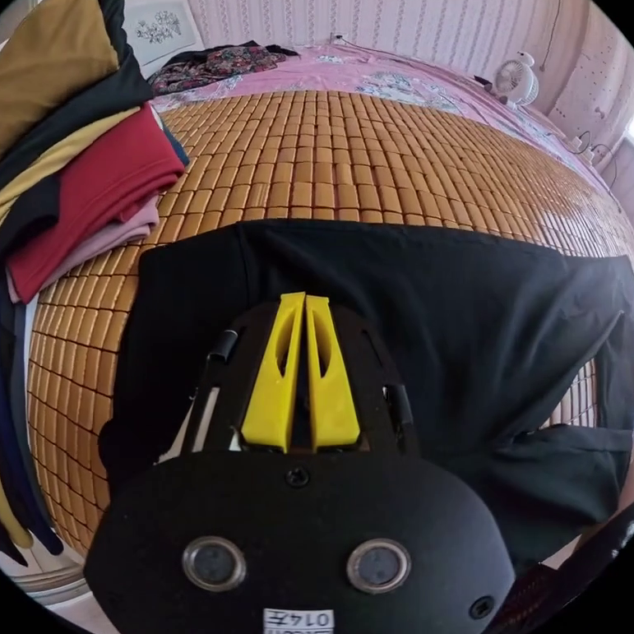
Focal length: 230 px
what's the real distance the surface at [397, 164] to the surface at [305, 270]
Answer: 24.6 cm
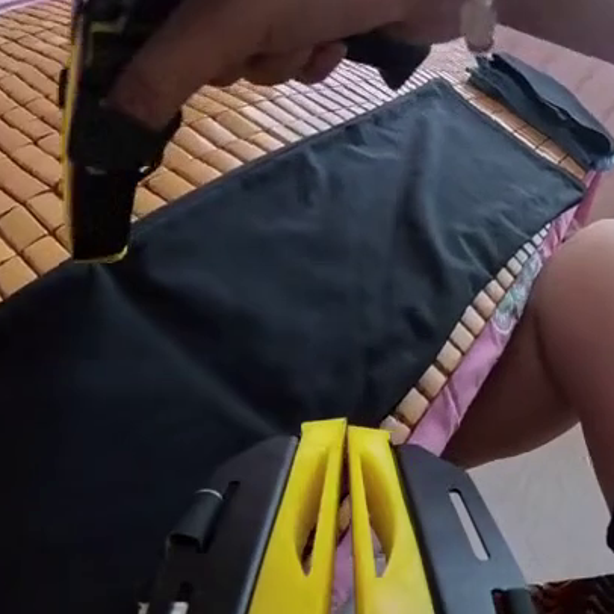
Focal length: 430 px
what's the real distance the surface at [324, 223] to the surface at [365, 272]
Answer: 5.6 cm
